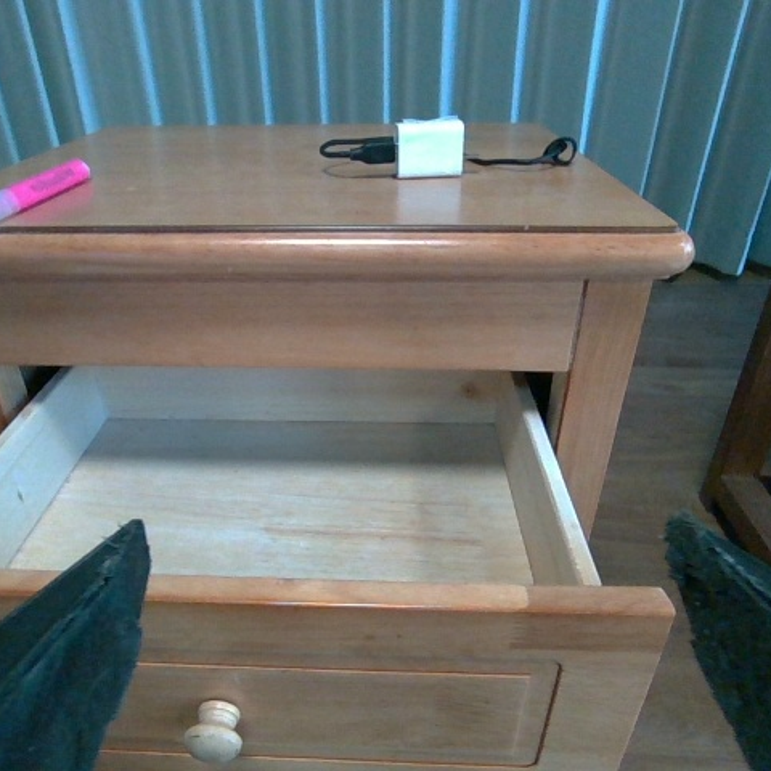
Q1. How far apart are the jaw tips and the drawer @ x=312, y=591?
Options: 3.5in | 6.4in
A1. 6.4in

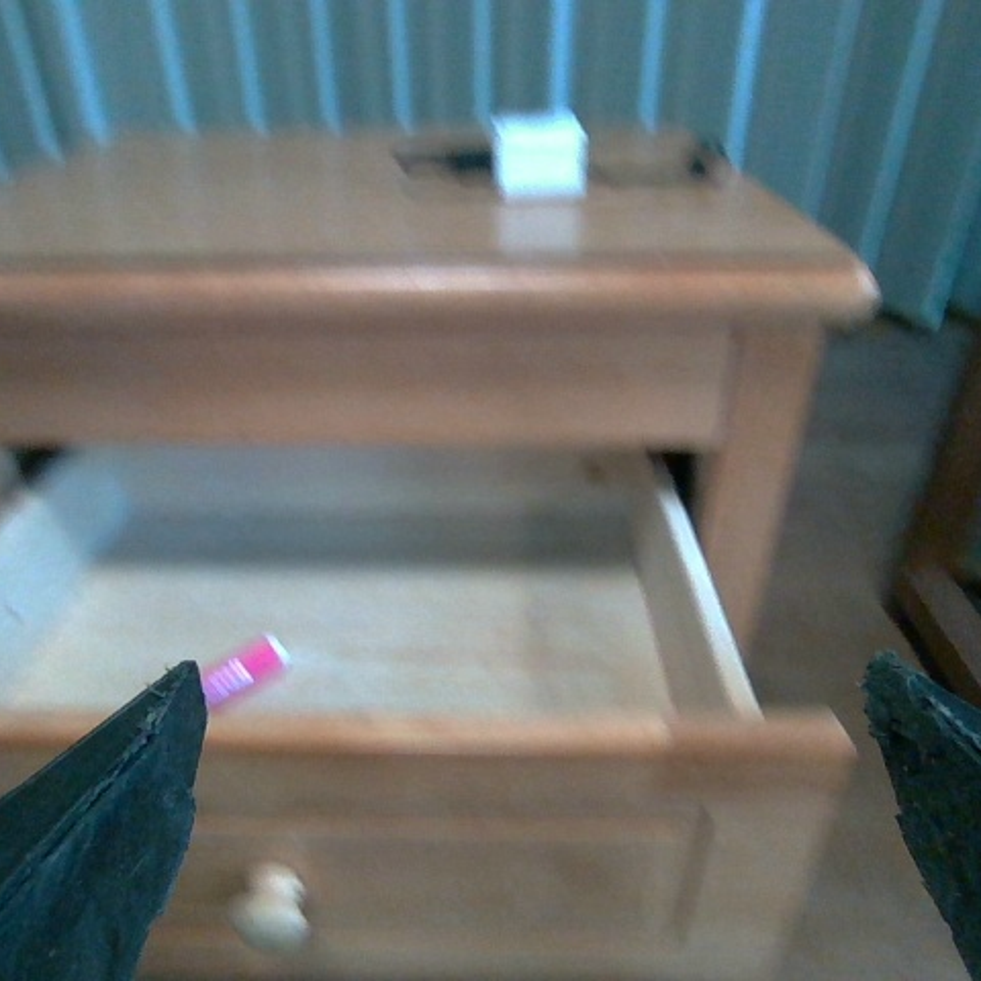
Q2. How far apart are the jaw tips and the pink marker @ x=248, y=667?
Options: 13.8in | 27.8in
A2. 13.8in

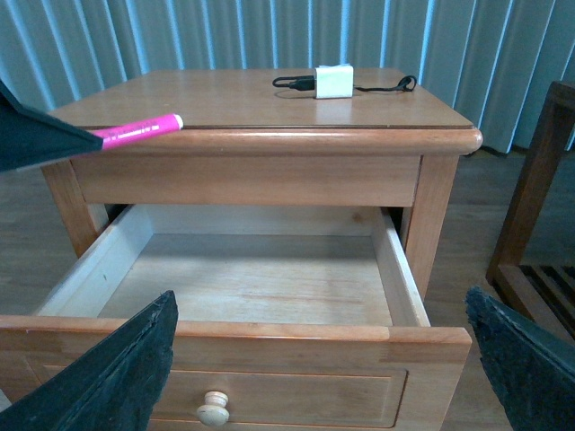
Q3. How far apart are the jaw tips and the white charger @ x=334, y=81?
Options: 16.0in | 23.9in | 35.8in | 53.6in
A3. 16.0in

